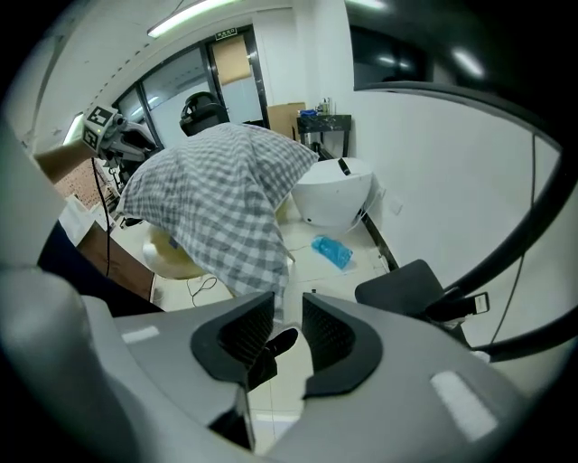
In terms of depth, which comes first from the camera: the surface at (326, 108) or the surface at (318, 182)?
surface at (318, 182)
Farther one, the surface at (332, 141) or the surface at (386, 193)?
surface at (332, 141)
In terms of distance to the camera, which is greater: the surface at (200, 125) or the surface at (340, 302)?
surface at (200, 125)
